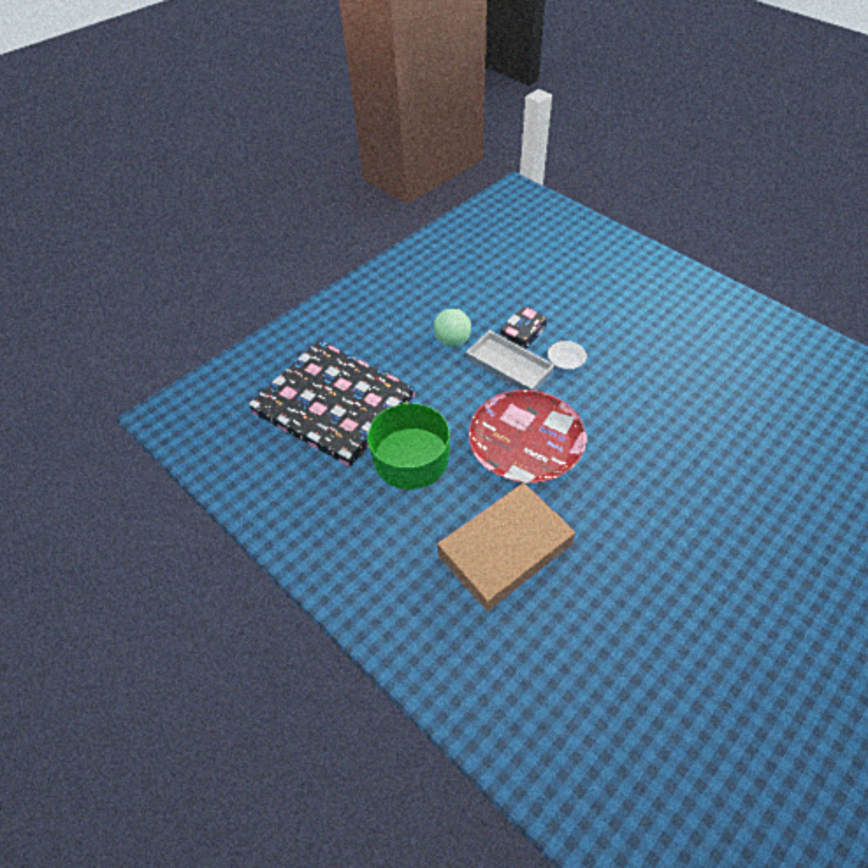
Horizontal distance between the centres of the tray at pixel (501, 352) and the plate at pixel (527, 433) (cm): 17.2 cm
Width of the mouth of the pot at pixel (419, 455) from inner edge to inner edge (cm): 12.2 cm
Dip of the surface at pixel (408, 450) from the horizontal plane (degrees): 0 degrees
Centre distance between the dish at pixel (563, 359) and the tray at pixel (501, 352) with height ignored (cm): 10.3 cm
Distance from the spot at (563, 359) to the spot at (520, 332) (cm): 8.9 cm
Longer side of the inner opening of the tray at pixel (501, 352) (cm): 13.6 cm
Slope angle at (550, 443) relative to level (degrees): 0 degrees
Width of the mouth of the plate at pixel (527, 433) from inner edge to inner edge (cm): 18.1 cm
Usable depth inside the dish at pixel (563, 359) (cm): 1.2 cm
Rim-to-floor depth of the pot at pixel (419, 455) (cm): 6.1 cm
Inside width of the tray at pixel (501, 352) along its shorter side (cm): 6.5 cm
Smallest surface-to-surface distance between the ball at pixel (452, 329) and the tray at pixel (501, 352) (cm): 1.7 cm
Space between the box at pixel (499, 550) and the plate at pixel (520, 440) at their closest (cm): 1.0 cm
